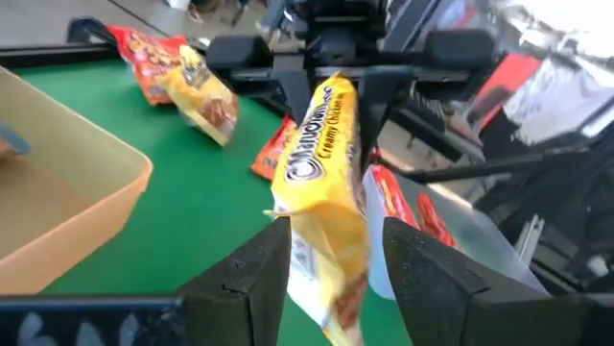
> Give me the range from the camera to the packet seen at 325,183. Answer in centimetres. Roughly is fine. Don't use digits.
Twelve centimetres.
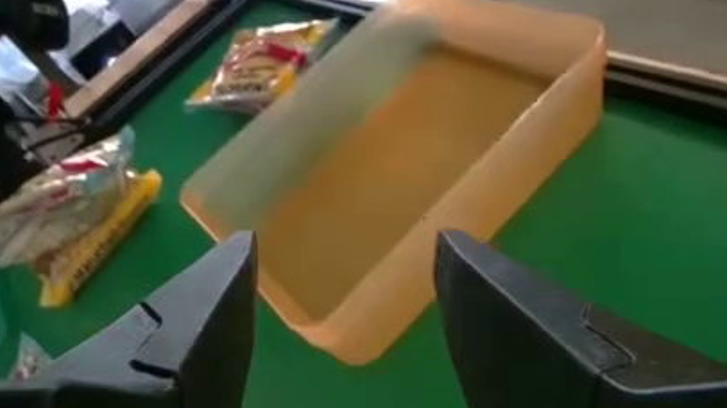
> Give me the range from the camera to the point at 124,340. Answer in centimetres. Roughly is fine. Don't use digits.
Seven centimetres.
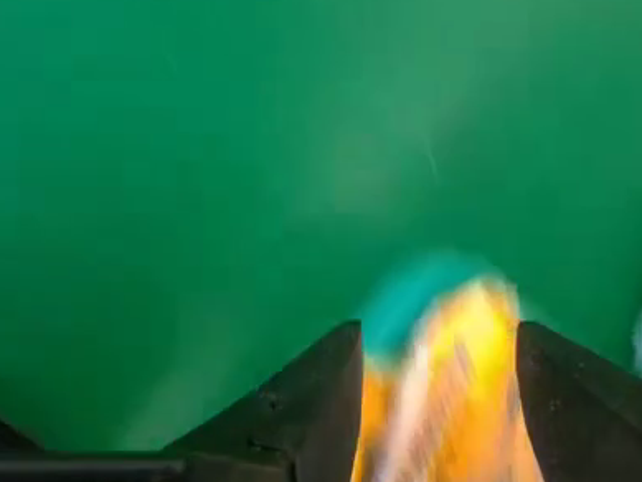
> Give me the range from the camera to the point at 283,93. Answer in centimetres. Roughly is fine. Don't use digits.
Twenty-four centimetres.
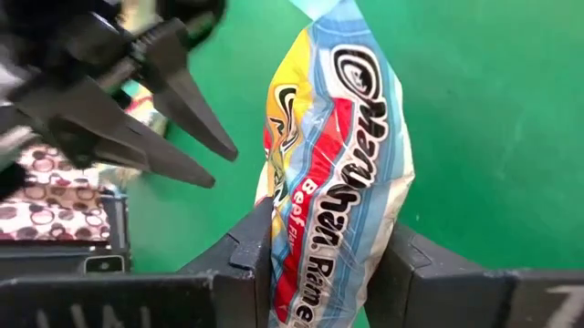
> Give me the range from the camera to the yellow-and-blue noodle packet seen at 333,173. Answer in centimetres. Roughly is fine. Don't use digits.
Seven centimetres.
